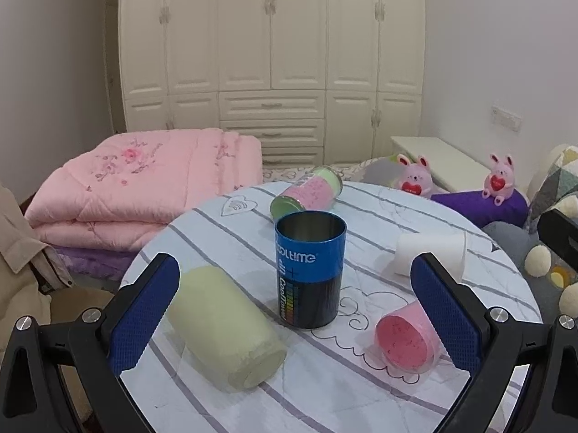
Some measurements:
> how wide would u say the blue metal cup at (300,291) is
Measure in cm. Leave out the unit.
5.8
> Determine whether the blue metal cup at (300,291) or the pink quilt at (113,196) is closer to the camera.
blue metal cup
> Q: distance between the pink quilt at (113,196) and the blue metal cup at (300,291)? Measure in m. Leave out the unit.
0.822
